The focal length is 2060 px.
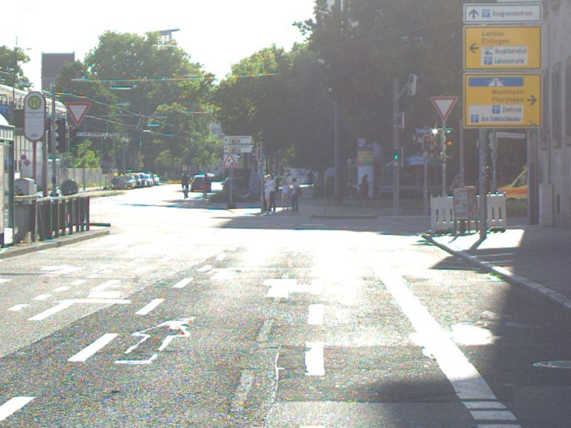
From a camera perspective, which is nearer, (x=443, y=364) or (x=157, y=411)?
(x=157, y=411)

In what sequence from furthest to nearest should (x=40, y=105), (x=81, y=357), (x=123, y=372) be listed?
1. (x=40, y=105)
2. (x=81, y=357)
3. (x=123, y=372)

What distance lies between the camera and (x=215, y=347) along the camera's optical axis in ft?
63.5

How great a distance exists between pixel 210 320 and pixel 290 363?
5442mm

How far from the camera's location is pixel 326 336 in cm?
2072

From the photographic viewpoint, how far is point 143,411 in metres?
13.8

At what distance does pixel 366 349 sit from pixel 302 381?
3518 millimetres

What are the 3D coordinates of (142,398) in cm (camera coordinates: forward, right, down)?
(1461, -101, 130)

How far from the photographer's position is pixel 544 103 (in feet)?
174

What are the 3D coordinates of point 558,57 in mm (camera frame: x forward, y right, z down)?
(52982, 6965, -3973)

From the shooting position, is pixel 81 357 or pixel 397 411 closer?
pixel 397 411

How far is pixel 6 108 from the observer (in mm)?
44165

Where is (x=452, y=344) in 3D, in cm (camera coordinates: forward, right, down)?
(1975, 159, 124)

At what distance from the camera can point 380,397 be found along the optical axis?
48.8ft

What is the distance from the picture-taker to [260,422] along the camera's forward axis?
13.2 m

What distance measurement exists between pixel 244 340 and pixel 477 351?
2.39 meters

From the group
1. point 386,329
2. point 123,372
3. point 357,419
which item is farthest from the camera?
point 386,329

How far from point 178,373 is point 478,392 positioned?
106 inches

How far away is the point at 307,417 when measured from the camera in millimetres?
13608

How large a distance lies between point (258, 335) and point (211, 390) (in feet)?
17.9

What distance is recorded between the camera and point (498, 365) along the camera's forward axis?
1761 cm

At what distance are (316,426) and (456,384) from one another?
289cm

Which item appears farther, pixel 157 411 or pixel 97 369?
pixel 97 369
